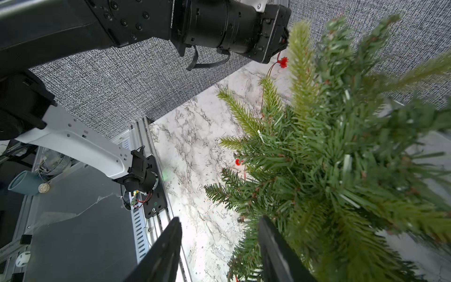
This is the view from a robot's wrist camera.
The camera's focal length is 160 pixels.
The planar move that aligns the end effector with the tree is 8.9 centimetres to the right and 0.4 centimetres up.
